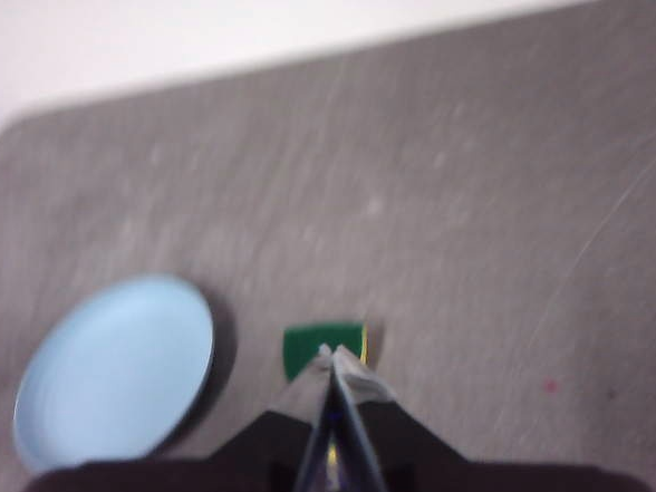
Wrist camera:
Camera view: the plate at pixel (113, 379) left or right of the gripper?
left
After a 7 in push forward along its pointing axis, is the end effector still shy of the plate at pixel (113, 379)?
yes
